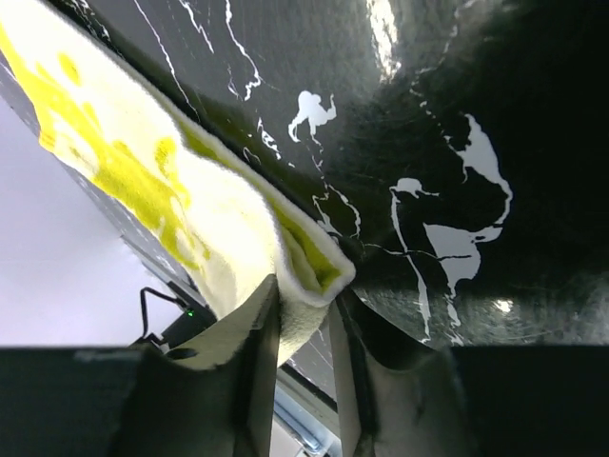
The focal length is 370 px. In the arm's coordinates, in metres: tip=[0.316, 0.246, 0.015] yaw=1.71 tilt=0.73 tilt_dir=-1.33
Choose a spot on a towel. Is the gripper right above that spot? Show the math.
Towel: pixel (108, 124)
Going straight down, the gripper lands at: (318, 267)
Offset right in the image ≈ -0.114 m
Offset up in the image ≈ 0.023 m
Image right, in the arm's axes = (cos(yaw), sin(yaw)) = (cos(1.71), sin(1.71)) = (-0.139, 0.990)
Image up, in the arm's axes = (-sin(yaw), cos(yaw)) = (-0.990, -0.139)
Move = offset right × image right + offset up × image up = -0.114 × (-0.139, 0.990) + 0.023 × (-0.990, -0.139) = (-0.007, -0.116) m
Goal = tip + move = (0.316, 0.246) + (-0.007, -0.116) = (0.309, 0.130) m
Length of the move = √((-0.007)² + (-0.116)²) = 0.116 m
Lined up (within 0.02 m)? 0.116 ≥ 0.02, so no
